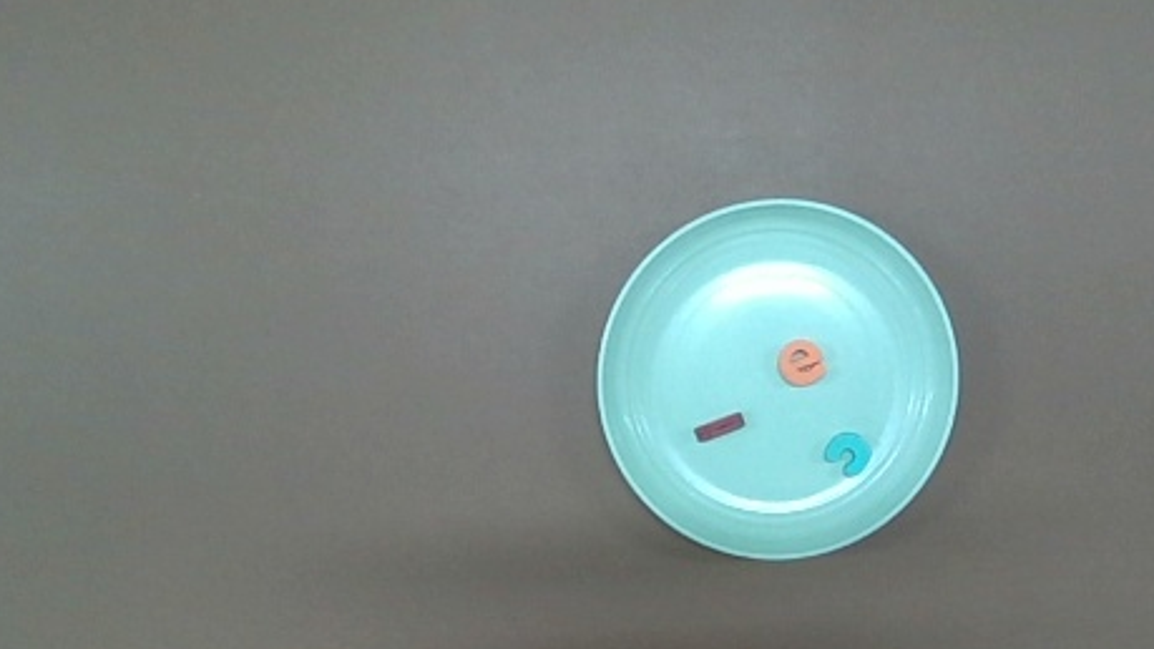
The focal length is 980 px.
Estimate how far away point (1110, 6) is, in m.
0.527
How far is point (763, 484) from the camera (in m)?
0.561
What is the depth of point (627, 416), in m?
0.547
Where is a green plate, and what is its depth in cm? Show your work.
Location: (735, 298)
Opposite edges: (597, 379), (959, 379)
Size in the image = 959 − 597 = 362 px
True size ≈ 19.8 cm
Depth = focal length × true size / size in the image = 980 × 19.8 / 362 = 53.6 cm
